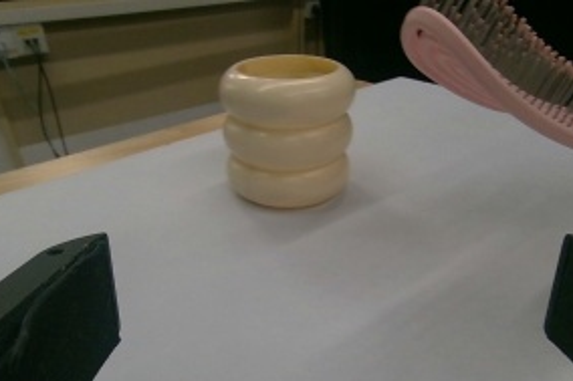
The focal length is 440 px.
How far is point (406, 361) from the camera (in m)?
0.224
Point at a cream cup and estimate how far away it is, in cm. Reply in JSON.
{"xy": [287, 132], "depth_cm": 31.3}
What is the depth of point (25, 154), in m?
1.455
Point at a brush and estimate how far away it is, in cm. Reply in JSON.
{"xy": [525, 75], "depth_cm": 19.3}
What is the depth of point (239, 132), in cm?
32.6
